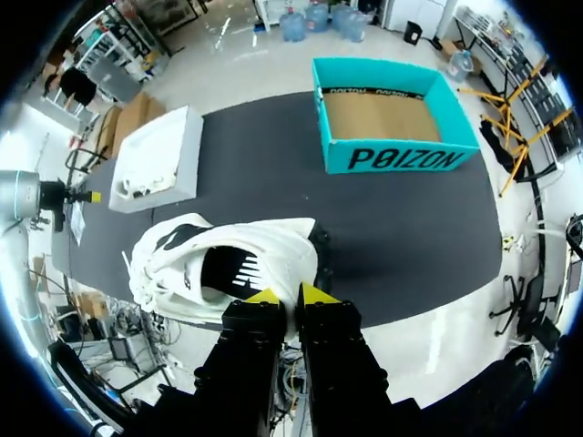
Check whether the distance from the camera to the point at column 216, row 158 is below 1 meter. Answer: Yes.
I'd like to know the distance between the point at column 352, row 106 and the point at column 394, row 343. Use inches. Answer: Around 56.7 inches.
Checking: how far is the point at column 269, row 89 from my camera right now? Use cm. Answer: Around 148.0 centimeters.
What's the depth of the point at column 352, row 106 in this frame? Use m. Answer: Around 0.497 meters.
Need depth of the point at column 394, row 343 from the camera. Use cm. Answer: Around 99.8 centimeters.
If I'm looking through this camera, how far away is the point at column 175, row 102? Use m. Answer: Around 1.655 meters.
